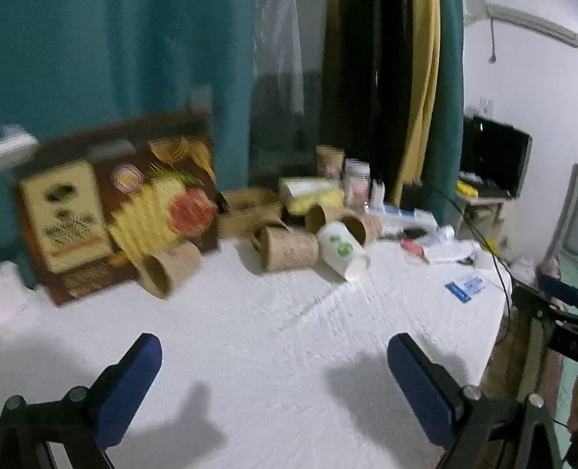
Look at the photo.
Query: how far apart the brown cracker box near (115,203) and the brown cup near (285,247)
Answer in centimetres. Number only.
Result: 27.1
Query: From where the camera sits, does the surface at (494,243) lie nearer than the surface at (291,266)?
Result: no
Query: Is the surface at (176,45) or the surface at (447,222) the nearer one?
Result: surface at (176,45)
